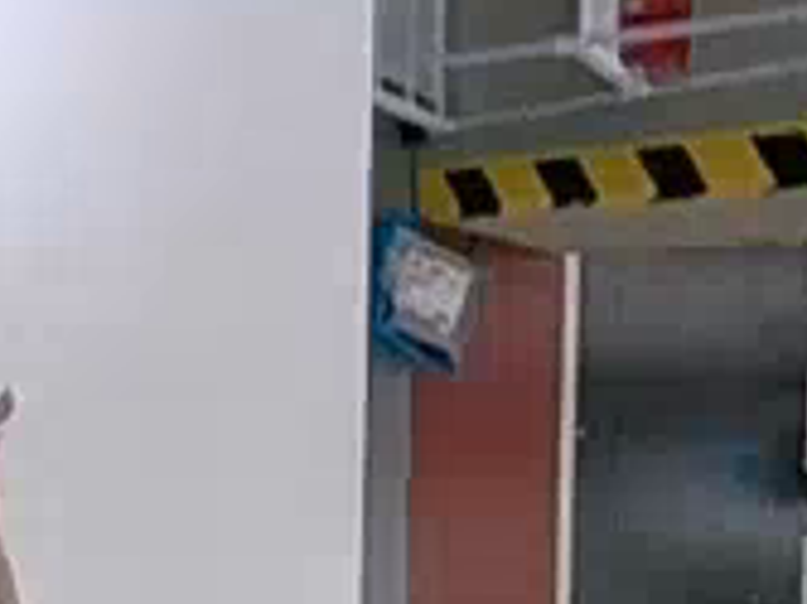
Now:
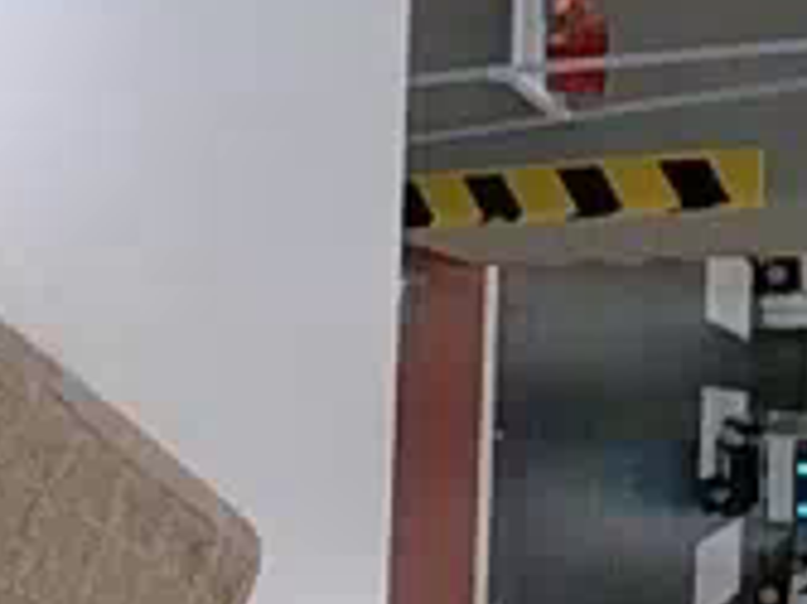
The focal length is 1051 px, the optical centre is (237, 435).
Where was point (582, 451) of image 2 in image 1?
[674, 445]
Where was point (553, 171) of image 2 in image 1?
[631, 152]
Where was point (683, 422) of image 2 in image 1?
[786, 411]
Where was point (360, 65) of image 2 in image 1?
[296, 45]
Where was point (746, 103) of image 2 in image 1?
out of view
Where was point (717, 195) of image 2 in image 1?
out of view
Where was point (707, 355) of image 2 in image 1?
out of view
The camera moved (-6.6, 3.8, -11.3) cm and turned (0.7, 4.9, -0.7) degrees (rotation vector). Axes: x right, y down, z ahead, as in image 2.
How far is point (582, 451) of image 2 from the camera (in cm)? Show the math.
Same point in image 1: (674, 445)
Lens distortion: small
Corrected for the turn = (674, 445) rotated by (-0.7, -4.9, 0.7) degrees = (572, 462)
Shift in y = 462 − 451 = 11 px
Pixels from centre = 462 − 435 = 27 px
Depth = (focal length × move down − pixels from centre × move ahead) / shift = (1051 × 3.8 − 27 × (-11.3)) / 11 = (3993.8 − (-305.1)) / 11 = 4298.9 / 11 = 390.8 cm
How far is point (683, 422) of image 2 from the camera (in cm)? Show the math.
Same point in image 1: (786, 411)
Lens distortion: small
Corrected for the turn = (786, 411) rotated by (-0.7, -4.9, 0.7) degrees = (676, 430)
Shift in y = 430 − 422 = 8 px, too small to triangulate
Estimated depth ≈ 561.1 cm
